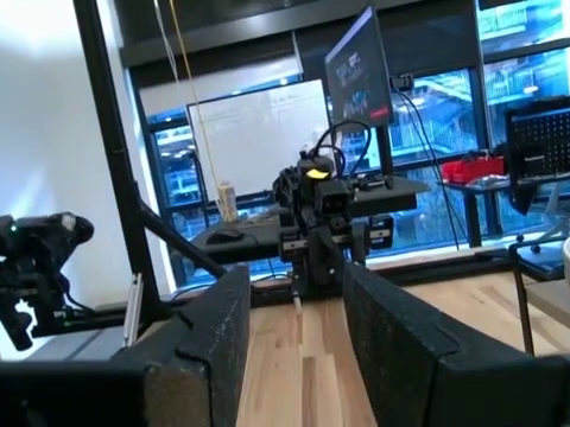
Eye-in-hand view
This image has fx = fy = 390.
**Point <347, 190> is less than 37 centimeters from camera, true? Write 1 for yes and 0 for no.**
0

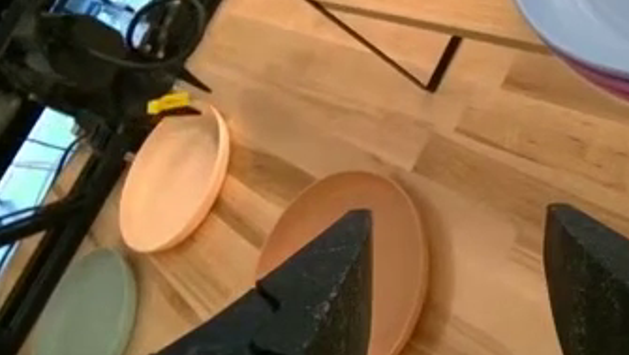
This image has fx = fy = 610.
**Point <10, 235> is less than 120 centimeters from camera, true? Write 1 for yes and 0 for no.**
1

